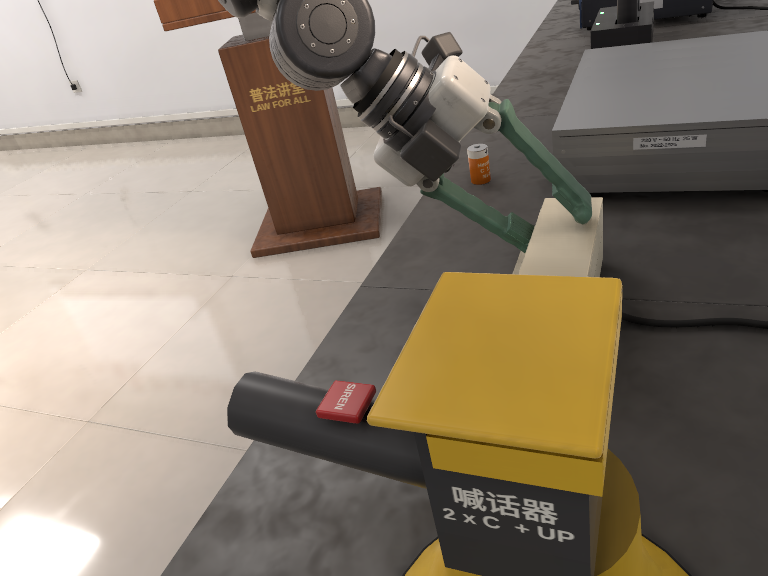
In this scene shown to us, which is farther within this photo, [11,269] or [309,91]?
[11,269]

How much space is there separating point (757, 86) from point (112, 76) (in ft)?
14.449

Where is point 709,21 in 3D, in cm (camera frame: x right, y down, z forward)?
(66.8, -54.7, 126.0)

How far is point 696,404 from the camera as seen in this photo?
17.01 inches

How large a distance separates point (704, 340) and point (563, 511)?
0.357 meters

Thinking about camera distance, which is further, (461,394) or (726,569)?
(726,569)

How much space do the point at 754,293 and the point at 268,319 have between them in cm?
176.6

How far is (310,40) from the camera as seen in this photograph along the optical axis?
43.1cm

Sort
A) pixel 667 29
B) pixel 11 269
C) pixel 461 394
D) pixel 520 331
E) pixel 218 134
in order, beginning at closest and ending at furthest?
1. pixel 461 394
2. pixel 520 331
3. pixel 667 29
4. pixel 11 269
5. pixel 218 134

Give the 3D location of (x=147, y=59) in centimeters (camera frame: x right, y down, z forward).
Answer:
(-156.0, -150.7, 405.4)

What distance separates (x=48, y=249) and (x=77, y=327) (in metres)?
0.943

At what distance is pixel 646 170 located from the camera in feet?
2.217

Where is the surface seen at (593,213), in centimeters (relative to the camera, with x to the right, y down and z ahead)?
(18.6, -6.6, 54.7)

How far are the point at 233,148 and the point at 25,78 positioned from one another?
1.930 metres

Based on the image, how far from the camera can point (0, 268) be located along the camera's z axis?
297.4cm

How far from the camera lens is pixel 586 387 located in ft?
0.603

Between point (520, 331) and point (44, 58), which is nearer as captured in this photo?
point (520, 331)

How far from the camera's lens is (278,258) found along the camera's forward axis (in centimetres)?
250.3

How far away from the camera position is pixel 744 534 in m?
0.347

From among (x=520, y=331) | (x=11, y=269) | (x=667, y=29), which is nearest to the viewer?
(x=520, y=331)

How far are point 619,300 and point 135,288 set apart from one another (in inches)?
100.61

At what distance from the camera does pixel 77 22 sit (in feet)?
13.410

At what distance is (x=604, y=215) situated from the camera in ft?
2.225
